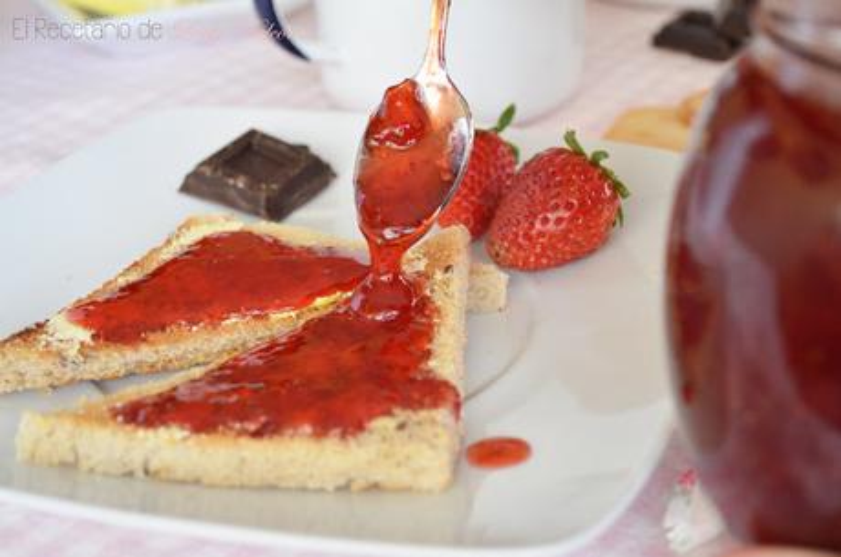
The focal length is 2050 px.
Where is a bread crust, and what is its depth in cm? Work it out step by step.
Pixel: (284, 453)
Edge pixels: (24, 461), (463, 380)
Span in the image = √((463 − 24)² + (461 − 380)²) = 446 px
Physical span ≈ 9.5 cm
Depth = focal length × physical span / span in the image = 2050 × 9.5 / 446 = 43.7 cm
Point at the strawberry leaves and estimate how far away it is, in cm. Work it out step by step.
Pixel: (600, 167)
Edge pixels: (569, 130), (624, 221)
Span in the image = √((624 − 569)² + (221 − 130)²) = 106 px
Physical span ≈ 2.8 cm
Depth = focal length × physical span / span in the image = 2050 × 2.8 / 106 = 54.2 cm
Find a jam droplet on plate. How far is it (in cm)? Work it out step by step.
Pixel: (500, 451)
Edge pixels: (468, 455), (531, 450)
Span in the image = √((531 − 468)² + (455 − 450)²) = 63 px
Physical span ≈ 1.3 cm
Depth = focal length × physical span / span in the image = 2050 × 1.3 / 63 = 42.3 cm
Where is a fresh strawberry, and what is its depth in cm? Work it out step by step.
Pixel: (556, 209)
Edge pixels: (494, 260), (607, 168)
Span in the image = √((607 − 494)² + (260 − 168)²) = 146 px
Physical span ≈ 3.7 cm
Depth = focal length × physical span / span in the image = 2050 × 3.7 / 146 = 52.0 cm
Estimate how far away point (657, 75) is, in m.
0.67
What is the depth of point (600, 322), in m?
0.49
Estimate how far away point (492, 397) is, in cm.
46.5
